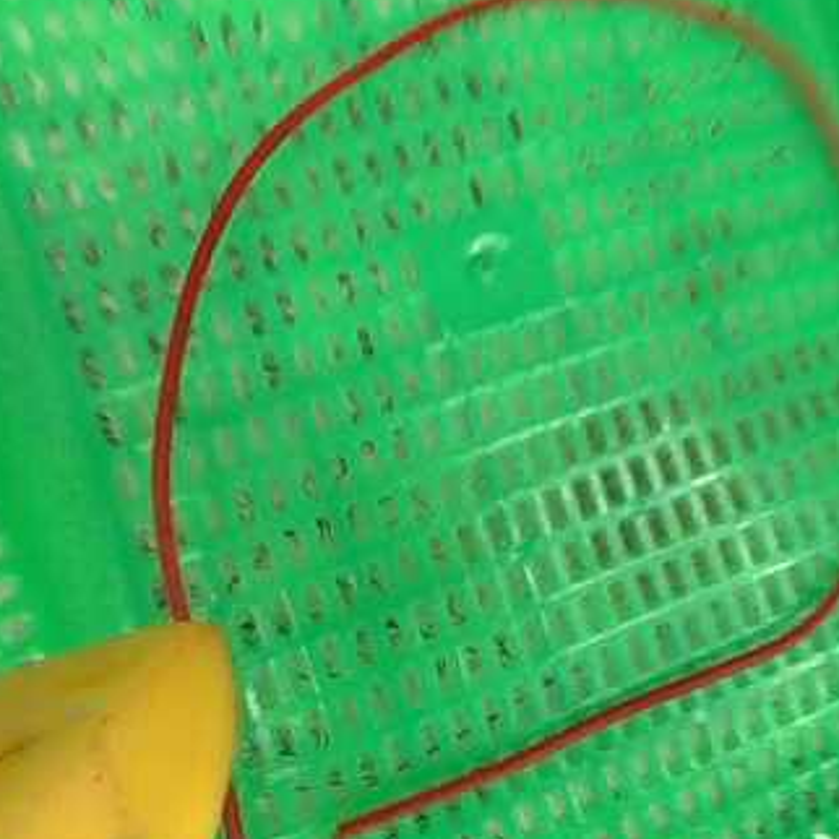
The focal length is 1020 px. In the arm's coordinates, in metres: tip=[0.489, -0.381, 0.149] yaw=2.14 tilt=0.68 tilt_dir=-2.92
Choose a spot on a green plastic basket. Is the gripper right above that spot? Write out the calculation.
Green plastic basket: pixel (540, 376)
Where the gripper would land: (435, 566)
Offset right in the image ≈ 0.023 m
Offset up in the image ≈ 0.040 m
Image right, in the arm's axes = (cos(yaw), sin(yaw)) = (cos(2.14), sin(2.14)) = (-0.539, 0.842)
Image up, in the arm's axes = (-sin(yaw), cos(yaw)) = (-0.842, -0.539)
Move = offset right × image right + offset up × image up = 0.023 × (-0.539, 0.842) + 0.040 × (-0.842, -0.539) = (-0.046, -0.002) m
Goal = tip + move = (0.489, -0.381) + (-0.046, -0.002) = (0.443, -0.383) m
Distance to move = √((-0.046)² + (-0.002)²) = 0.046 m
Lined up (within 0.02 m)? 0.046 ≥ 0.02, so no
